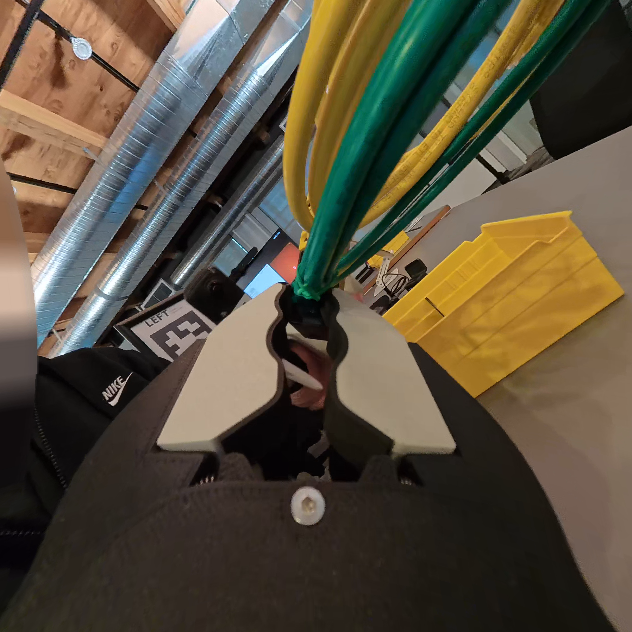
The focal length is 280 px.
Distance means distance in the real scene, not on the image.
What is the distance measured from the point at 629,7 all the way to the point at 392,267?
4824 mm

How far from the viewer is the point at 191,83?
2.269 meters

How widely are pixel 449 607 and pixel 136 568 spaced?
0.045 metres

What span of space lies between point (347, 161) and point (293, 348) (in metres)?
0.160

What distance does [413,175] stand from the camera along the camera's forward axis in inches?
3.88

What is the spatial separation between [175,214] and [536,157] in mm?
4786

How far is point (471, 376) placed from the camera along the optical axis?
1.081 ft

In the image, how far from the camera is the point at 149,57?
97.50 inches

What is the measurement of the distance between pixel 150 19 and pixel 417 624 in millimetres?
3629

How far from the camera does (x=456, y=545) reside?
0.046 metres

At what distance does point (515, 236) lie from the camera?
0.388 meters

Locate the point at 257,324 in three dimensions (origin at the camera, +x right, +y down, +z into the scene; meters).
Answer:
(-0.020, 0.003, 0.099)

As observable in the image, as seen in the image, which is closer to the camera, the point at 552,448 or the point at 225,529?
the point at 225,529

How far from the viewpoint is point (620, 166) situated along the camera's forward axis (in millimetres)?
491

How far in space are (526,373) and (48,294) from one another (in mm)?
3922

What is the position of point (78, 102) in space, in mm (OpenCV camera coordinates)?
(-2016, -1817, 2309)

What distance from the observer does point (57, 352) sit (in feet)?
12.227

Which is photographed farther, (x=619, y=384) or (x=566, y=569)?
(x=619, y=384)

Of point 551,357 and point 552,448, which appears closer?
point 552,448

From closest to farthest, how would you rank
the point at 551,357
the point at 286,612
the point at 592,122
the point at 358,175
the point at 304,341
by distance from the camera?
the point at 286,612, the point at 358,175, the point at 304,341, the point at 551,357, the point at 592,122

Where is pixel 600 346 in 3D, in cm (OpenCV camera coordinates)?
(25.9, 2.7, 26.8)

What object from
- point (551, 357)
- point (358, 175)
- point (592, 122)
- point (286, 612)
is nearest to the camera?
point (286, 612)

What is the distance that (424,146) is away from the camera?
0.099 metres
